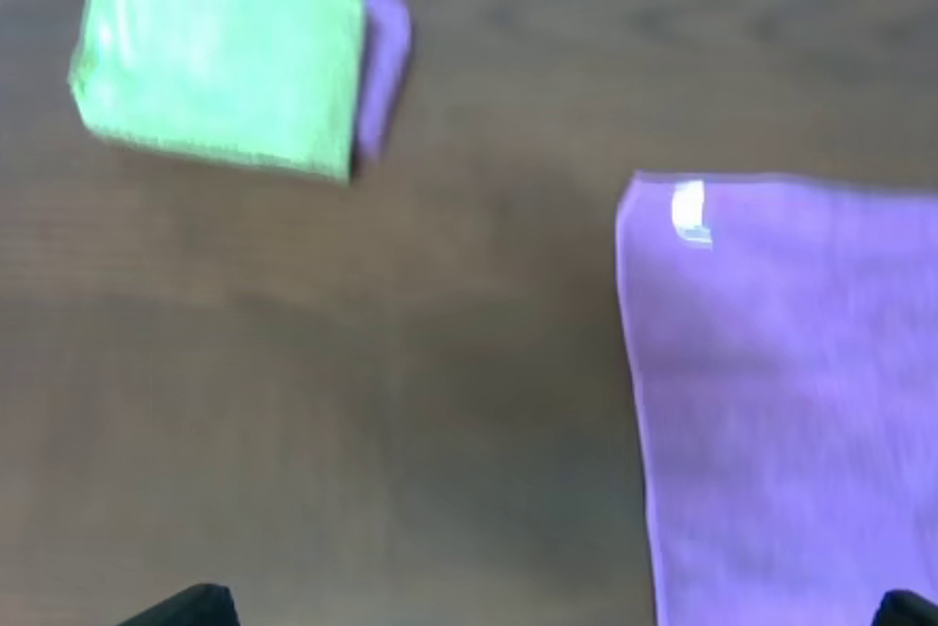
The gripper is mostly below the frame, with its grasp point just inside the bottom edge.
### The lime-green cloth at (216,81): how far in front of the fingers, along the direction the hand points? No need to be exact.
In the gripper's forward direction, the gap from the tips to the lime-green cloth at (216,81) measures 361 millimetres.

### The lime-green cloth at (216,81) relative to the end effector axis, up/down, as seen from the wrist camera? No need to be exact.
In the end effector frame, the vertical misalignment between the approach axis and the lime-green cloth at (216,81) is 55 millimetres up.

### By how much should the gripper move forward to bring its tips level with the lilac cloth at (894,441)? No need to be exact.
The approach depth from the fingertips to the lilac cloth at (894,441) is about 261 millimetres.

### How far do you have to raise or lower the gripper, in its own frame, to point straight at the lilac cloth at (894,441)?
For the arm to point straight at the lilac cloth at (894,441), its up/down shift in the tool frame is 128 millimetres down.

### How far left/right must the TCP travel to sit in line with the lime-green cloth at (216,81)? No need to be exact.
The lateral move that lines the hand up with the lime-green cloth at (216,81) is 193 millimetres left.

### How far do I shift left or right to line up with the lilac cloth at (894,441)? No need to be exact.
In the left-right direction, the lilac cloth at (894,441) is displaced from the claw by 196 millimetres right.

